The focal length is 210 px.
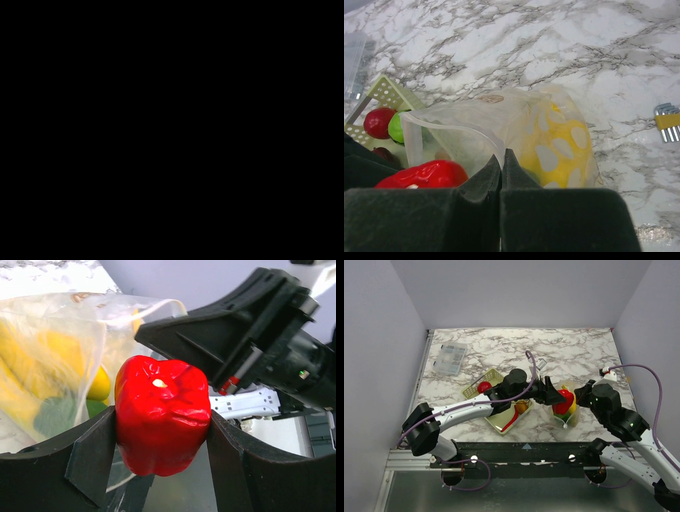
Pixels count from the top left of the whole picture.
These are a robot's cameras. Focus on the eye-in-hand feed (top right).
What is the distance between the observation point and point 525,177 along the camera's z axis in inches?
3.67

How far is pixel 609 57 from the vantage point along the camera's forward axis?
0.367 meters

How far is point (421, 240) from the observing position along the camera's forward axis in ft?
0.096

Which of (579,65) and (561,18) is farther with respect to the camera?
(561,18)

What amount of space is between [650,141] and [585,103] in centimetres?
11.7

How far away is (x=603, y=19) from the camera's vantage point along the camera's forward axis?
1.268 ft

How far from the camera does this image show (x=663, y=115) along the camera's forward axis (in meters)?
0.313

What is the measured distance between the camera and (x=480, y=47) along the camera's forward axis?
1.556 feet

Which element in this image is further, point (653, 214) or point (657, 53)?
point (657, 53)

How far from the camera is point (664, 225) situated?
0.952ft

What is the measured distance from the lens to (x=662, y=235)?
288 mm

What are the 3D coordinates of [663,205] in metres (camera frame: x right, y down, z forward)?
(0.217, 0.114, 0.295)

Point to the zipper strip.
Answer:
(453,127)

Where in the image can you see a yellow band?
[668,121]

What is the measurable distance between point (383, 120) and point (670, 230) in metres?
0.551

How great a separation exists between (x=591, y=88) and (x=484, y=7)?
1.092 ft

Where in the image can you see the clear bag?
(517, 126)

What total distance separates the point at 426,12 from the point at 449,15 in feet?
0.294

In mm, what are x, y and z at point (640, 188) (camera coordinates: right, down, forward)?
(192, 93, 309)

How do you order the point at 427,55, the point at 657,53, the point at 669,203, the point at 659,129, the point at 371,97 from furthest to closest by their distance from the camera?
the point at 427,55, the point at 371,97, the point at 657,53, the point at 659,129, the point at 669,203
